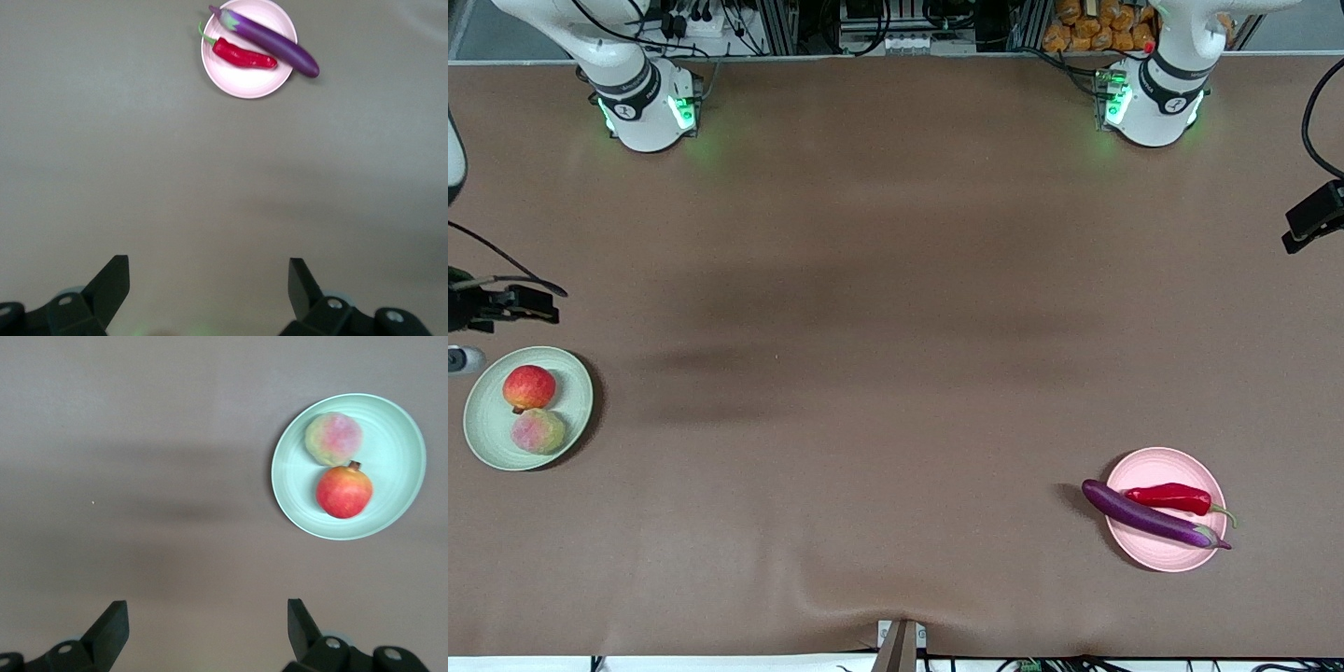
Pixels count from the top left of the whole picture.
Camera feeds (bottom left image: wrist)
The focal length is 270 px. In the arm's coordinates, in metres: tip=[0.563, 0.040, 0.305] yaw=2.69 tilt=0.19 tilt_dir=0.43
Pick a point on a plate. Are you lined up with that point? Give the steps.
Plate: pixel (396, 441)
Where the gripper would land: (239, 493)
Error right in the image ≈ 0.238 m
Error up in the image ≈ 0.085 m
Image right, in the arm's axes = (cos(yaw), sin(yaw)) = (cos(2.69), sin(2.69)) = (-0.900, 0.436)
Image up, in the arm's axes = (-sin(yaw), cos(yaw)) = (-0.436, -0.900)
Move = error right · image right + error up · image up = 0.238 · (-0.900, 0.436) + 0.085 · (-0.436, -0.900) = (-0.251, 0.027) m
Target = tip + move = (0.563, 0.040) + (-0.251, 0.027) = (0.312, 0.067) m
Length of the move = √((-0.251)² + 0.027²) = 0.252 m
Lined up (within 0.02 m)? 0.252 ≥ 0.02, so no
